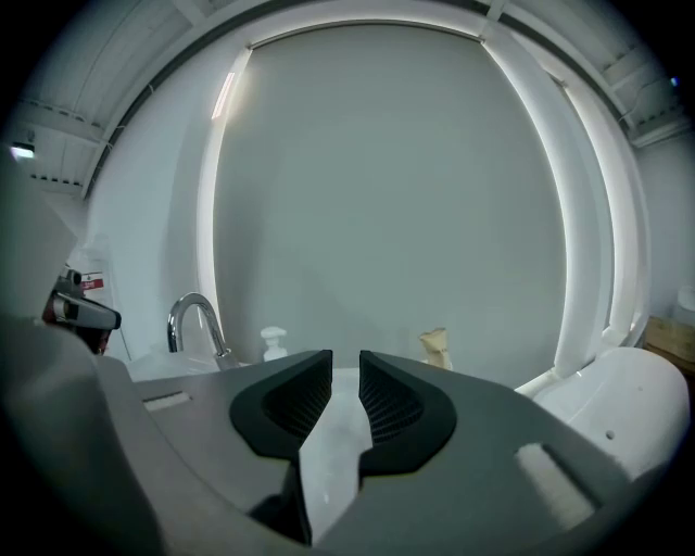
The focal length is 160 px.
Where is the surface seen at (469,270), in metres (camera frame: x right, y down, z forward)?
(0.386, -0.003, 0.449)

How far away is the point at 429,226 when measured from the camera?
0.45 meters

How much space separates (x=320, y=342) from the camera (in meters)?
0.49

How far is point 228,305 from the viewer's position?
0.51 m

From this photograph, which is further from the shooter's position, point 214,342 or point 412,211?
point 412,211

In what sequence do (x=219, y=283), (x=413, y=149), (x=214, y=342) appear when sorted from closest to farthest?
(x=214, y=342) < (x=413, y=149) < (x=219, y=283)

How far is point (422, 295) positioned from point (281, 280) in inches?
17.11

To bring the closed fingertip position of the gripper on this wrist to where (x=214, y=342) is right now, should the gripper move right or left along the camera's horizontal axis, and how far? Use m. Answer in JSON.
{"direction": "left", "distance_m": 0.287}

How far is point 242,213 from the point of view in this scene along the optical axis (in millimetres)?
488

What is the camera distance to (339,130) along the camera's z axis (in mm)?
448

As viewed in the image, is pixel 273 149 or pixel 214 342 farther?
pixel 273 149

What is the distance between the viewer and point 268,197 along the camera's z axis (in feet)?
1.57

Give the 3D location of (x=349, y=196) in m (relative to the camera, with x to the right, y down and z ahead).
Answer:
(0.005, -0.226, 0.461)

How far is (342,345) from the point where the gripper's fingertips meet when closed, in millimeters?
421

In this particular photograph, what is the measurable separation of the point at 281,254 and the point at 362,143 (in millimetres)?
439

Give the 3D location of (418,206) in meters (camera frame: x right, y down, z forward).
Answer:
(0.212, -0.195, 0.449)

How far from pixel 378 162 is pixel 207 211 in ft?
2.08

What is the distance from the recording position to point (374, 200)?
0.46 meters

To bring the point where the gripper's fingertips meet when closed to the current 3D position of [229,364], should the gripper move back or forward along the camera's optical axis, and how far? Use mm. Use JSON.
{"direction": "forward", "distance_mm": 190}

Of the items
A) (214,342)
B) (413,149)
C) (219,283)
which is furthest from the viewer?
(219,283)

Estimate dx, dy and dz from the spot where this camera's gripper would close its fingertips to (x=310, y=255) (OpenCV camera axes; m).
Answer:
(-0.105, -0.102, 0.373)

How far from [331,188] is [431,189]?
30.8 centimetres

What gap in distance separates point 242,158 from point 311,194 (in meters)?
0.34

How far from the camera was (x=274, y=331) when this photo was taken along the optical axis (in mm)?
283

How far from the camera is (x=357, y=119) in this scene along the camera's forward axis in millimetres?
441

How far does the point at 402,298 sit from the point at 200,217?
0.75 metres
